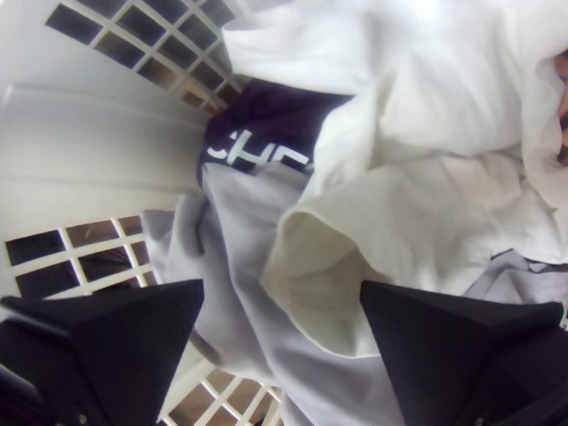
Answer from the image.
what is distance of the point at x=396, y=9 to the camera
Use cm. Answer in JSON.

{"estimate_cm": 11.7}

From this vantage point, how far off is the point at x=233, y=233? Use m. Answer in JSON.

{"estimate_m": 0.125}

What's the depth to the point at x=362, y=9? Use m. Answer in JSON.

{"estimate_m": 0.120}

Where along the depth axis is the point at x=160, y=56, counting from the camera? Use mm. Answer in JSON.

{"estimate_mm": 154}

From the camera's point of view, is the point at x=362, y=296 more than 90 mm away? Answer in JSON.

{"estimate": true}

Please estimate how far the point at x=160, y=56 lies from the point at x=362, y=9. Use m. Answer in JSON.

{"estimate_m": 0.136}

